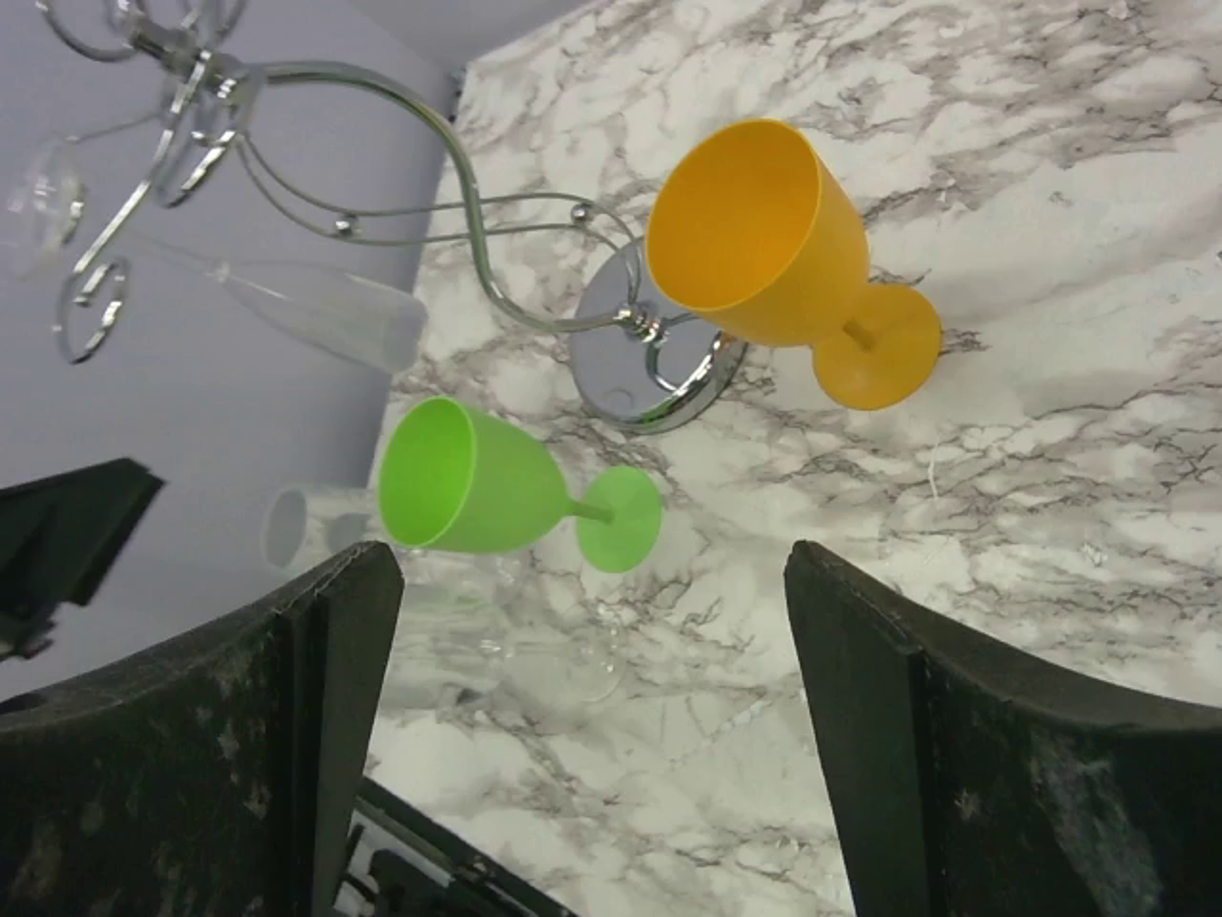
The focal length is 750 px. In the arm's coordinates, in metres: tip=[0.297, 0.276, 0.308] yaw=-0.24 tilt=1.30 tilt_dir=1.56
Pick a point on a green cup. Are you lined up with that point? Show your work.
Green cup: pixel (447, 459)
Where the gripper would land if lowered straight down: (988, 659)
Gap right in the picture: about -0.237 m
Gap up in the picture: about 0.119 m
Picture right, in the arm's axes = (cos(yaw), sin(yaw)) = (cos(-0.24), sin(-0.24)) = (0.971, -0.238)
Picture up, in the arm's axes = (-sin(yaw), cos(yaw)) = (0.238, 0.971)
Move = gap right * picture right + gap up * picture up = -0.237 * (0.971, -0.238) + 0.119 * (0.238, 0.971) = (-0.202, 0.172) m
Target = tip + move = (0.297, 0.276) + (-0.202, 0.172) = (0.095, 0.448) m
Distance to move = sqrt((-0.202)^2 + 0.172^2) = 0.265 m
Lined up (within 0.02 m)? 0.265 >= 0.02, so no
